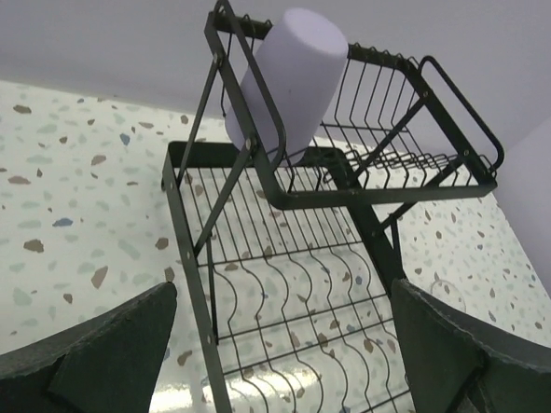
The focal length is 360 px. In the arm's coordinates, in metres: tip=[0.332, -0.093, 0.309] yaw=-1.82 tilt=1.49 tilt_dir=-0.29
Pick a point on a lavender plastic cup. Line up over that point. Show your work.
Lavender plastic cup: pixel (301, 55)
Where the gripper would land: (175, 410)
Gap right in the picture ≈ 0.005 m
Gap up in the picture ≈ 0.172 m
Picture right, in the arm's axes = (cos(yaw), sin(yaw)) = (cos(-1.82), sin(-1.82)) = (-0.247, -0.969)
Picture up, in the arm's axes = (-sin(yaw), cos(yaw)) = (0.969, -0.247)
Move = gap right · picture right + gap up · picture up = 0.005 · (-0.247, -0.969) + 0.172 · (0.969, -0.247) = (0.165, -0.047) m
Target = tip + move = (0.332, -0.093) + (0.165, -0.047) = (0.497, -0.140) m
Distance to move = √(0.165² + (-0.047)²) = 0.172 m
Lined up before moving (within 0.02 m)? 0.172 ≥ 0.02, so no
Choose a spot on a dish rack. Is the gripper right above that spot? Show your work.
Dish rack: pixel (293, 263)
Where the gripper would land: (175, 410)
Gap right in the picture ≈ 0.124 m
Gap up in the picture ≈ 0.200 m
Picture right, in the arm's axes = (cos(yaw), sin(yaw)) = (cos(-1.82), sin(-1.82)) = (-0.247, -0.969)
Picture up, in the arm's axes = (-sin(yaw), cos(yaw)) = (0.969, -0.247)
Move = gap right · picture right + gap up · picture up = 0.124 · (-0.247, -0.969) + 0.200 · (0.969, -0.247) = (0.163, -0.170) m
Target = tip + move = (0.332, -0.093) + (0.163, -0.170) = (0.495, -0.263) m
Distance to move = √(0.163² + (-0.170)²) = 0.236 m
Lined up (within 0.02 m)? 0.236 ≥ 0.02, so no
